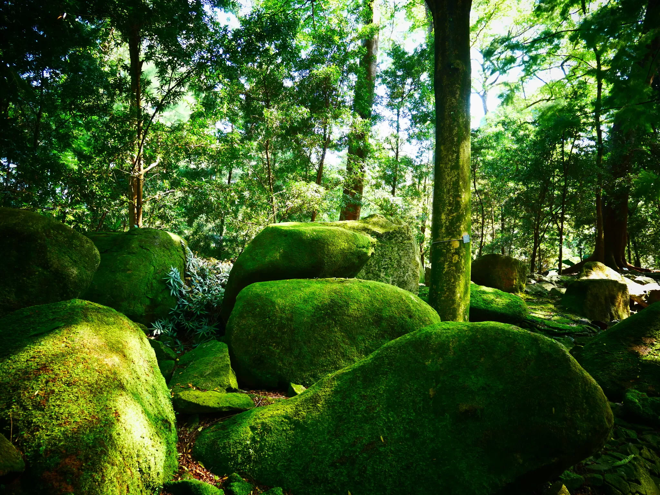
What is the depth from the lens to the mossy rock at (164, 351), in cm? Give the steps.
Opposite edges: (148, 340), (176, 359)
Actual size across the view ≈ 37.3 cm
Size in pixels = √((176 - 148)² + (359 - 340)²) = 34 px
Focal length ≈ 340 px
Distance from the camera = focal length × actual size / size in pixels = 340 × 37.3 / 34 = 373.0 cm
